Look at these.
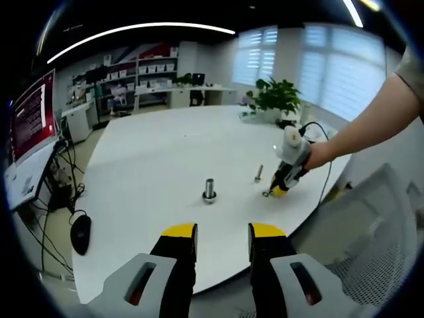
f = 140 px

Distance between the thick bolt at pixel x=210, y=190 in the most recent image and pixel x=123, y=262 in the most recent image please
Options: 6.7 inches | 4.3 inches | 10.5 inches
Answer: 10.5 inches
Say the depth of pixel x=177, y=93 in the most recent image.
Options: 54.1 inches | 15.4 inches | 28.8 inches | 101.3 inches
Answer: 101.3 inches
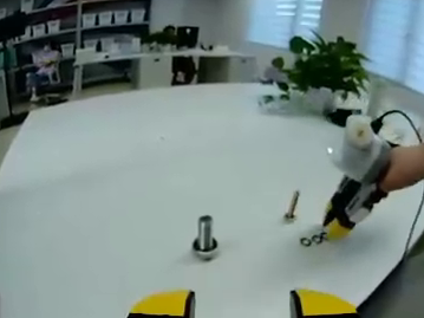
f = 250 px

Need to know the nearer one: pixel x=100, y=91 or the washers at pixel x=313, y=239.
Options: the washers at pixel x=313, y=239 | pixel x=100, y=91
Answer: the washers at pixel x=313, y=239
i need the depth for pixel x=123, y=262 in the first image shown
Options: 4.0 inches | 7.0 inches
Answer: 7.0 inches
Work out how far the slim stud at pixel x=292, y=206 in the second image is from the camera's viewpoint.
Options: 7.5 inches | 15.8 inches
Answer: 15.8 inches
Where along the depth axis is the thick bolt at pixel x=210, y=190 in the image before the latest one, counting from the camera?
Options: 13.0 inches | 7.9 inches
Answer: 13.0 inches
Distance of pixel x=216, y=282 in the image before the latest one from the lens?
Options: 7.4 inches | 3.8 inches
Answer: 7.4 inches
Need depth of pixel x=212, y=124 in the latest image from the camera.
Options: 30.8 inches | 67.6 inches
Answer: 30.8 inches
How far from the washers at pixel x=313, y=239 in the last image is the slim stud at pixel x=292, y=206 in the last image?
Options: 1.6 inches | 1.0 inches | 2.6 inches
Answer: 2.6 inches
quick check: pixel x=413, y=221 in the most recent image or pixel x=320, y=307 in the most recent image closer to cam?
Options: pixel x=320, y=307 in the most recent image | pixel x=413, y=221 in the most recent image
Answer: pixel x=320, y=307 in the most recent image
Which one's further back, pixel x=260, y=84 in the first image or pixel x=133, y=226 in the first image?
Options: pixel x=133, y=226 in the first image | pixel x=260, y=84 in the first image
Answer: pixel x=260, y=84 in the first image
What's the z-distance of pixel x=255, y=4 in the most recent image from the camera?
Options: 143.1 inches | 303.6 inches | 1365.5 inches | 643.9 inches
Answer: 143.1 inches
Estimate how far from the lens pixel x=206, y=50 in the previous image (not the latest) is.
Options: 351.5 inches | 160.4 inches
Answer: 160.4 inches
